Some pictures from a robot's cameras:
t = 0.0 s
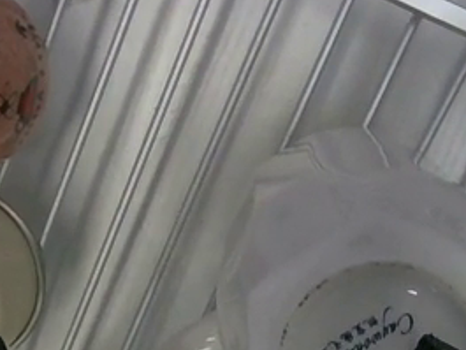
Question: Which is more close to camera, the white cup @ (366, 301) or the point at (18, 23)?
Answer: white cup @ (366, 301)

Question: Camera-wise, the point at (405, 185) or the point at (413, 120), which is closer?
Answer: point at (405, 185)

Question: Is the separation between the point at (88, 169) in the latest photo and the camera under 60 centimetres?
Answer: Yep.

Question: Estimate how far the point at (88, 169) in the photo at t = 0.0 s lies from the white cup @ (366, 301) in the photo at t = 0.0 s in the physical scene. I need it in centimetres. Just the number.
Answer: 18.9

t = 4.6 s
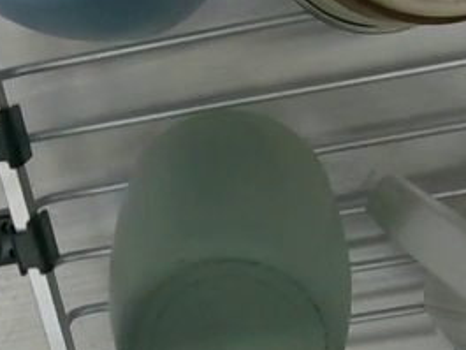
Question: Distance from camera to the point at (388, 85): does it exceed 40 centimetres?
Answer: Nope.

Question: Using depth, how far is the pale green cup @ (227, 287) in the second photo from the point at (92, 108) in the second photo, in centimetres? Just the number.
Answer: 16.5

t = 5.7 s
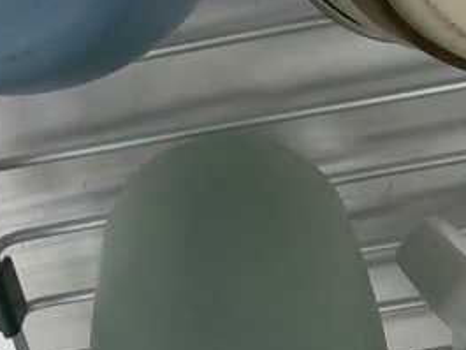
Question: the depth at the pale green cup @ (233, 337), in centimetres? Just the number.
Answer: 12.2

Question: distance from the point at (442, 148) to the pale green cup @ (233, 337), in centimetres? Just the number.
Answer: 15.9

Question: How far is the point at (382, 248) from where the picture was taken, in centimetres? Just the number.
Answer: 26.9

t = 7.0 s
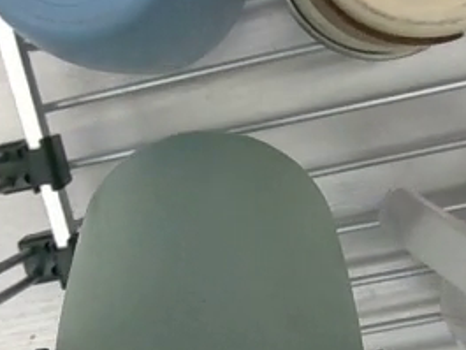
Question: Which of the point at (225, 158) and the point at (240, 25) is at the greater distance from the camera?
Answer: point at (240, 25)

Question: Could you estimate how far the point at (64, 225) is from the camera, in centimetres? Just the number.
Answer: 25.7

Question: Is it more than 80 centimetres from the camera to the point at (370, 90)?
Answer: Nope.

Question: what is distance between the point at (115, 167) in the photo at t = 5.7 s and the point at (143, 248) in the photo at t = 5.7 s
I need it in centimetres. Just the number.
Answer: 10.7

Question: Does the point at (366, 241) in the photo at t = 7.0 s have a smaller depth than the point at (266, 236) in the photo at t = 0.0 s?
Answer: Nope.

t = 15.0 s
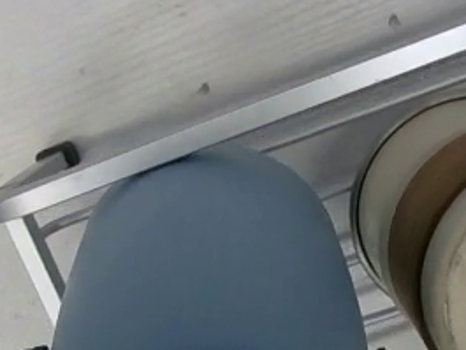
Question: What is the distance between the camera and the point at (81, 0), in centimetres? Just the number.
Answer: 26.9

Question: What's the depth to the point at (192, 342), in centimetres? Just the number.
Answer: 11.2

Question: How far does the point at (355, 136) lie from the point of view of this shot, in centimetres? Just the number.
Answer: 27.6

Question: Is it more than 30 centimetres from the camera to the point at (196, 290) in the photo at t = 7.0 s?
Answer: Nope.

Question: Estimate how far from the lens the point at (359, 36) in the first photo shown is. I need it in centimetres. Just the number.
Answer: 29.6

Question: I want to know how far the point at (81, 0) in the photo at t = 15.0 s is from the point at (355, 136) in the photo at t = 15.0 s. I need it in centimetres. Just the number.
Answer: 11.7

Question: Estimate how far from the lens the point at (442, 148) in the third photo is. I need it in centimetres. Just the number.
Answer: 25.6

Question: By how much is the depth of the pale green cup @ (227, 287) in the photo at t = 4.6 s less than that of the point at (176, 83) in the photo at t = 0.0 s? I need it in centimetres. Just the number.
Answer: 15.1

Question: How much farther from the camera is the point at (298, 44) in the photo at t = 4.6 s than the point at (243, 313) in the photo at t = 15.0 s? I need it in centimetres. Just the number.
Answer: 16.9

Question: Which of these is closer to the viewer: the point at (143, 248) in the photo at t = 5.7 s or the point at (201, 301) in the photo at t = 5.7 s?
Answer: point at (201, 301) in the photo at t = 5.7 s

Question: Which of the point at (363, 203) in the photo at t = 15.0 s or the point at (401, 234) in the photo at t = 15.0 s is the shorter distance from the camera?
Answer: point at (401, 234) in the photo at t = 15.0 s

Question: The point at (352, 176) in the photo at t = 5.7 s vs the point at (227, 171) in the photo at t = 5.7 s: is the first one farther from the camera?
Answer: Yep.

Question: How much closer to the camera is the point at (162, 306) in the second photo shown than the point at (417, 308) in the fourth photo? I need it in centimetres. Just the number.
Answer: 17.7

